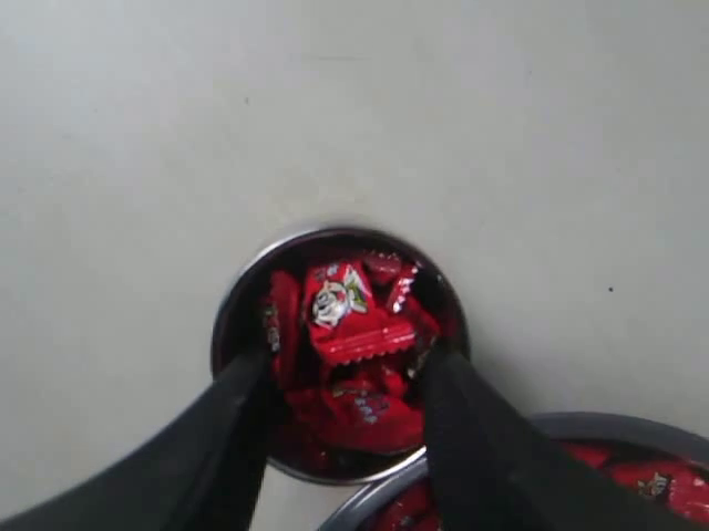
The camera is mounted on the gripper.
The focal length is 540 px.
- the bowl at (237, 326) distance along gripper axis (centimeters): 3
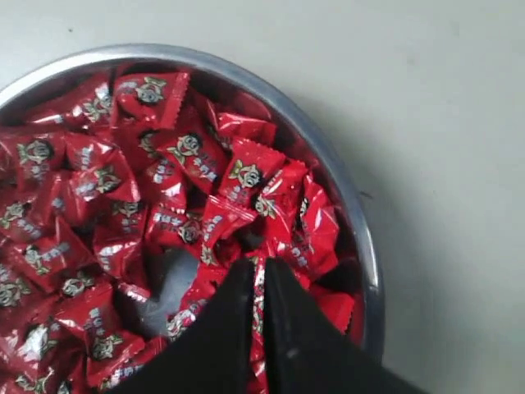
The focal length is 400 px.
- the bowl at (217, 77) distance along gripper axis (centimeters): 9
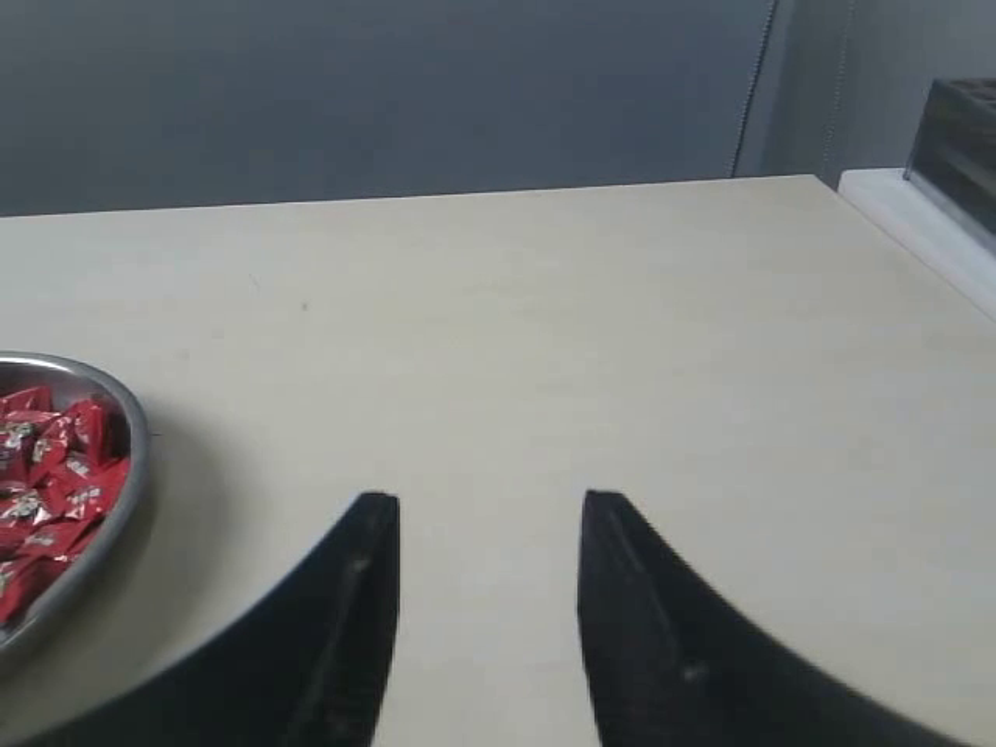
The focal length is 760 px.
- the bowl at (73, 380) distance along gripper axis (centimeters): 27
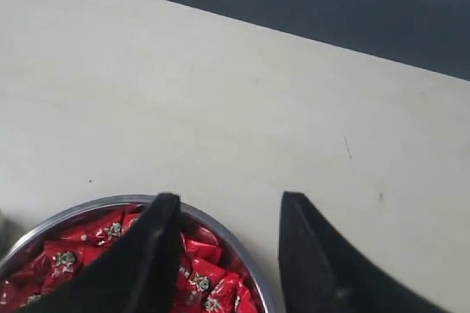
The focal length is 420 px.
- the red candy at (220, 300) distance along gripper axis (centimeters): 16
